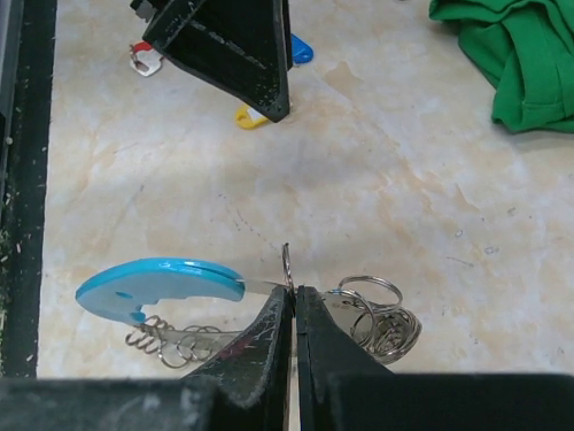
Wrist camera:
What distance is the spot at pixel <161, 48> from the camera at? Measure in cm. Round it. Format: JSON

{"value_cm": 22}

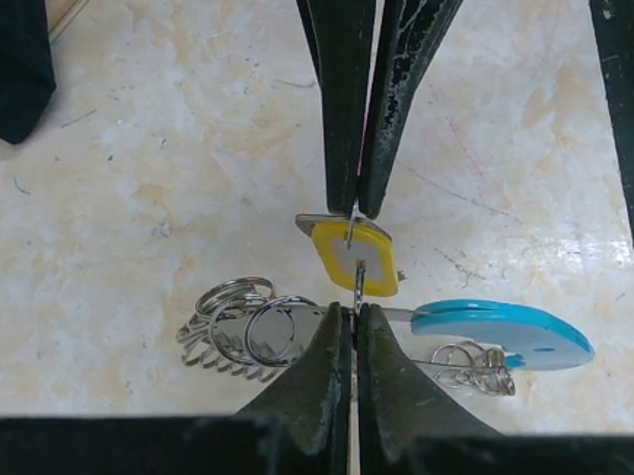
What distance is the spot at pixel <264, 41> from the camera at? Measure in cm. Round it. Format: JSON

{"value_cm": 38}

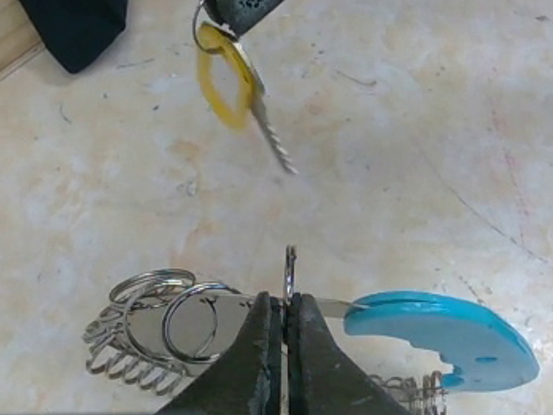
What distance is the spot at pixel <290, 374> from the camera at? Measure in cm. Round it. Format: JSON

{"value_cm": 10}

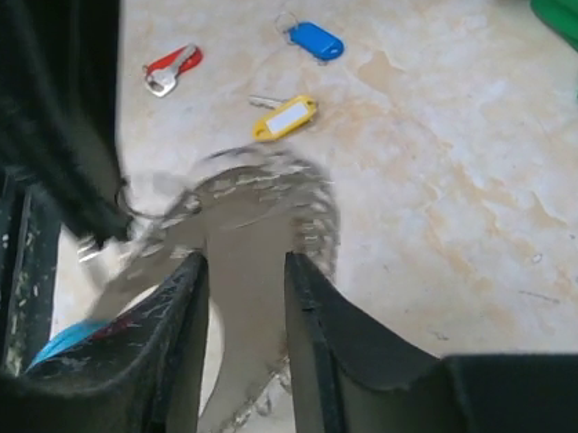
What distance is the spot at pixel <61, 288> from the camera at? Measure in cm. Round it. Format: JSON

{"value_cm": 35}

